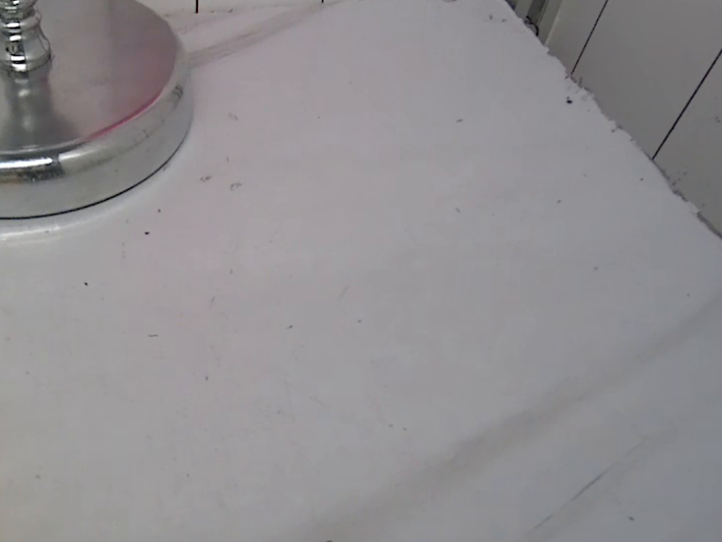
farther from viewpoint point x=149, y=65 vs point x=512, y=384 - Point x=149, y=65
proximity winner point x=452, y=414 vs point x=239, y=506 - Point x=239, y=506
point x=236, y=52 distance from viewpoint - 37 centimeters
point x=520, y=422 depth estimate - 23 centimeters
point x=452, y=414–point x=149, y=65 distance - 19 centimeters
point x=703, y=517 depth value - 22 centimeters
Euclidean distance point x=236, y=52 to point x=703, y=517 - 28 centimeters
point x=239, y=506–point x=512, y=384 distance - 10 centimeters
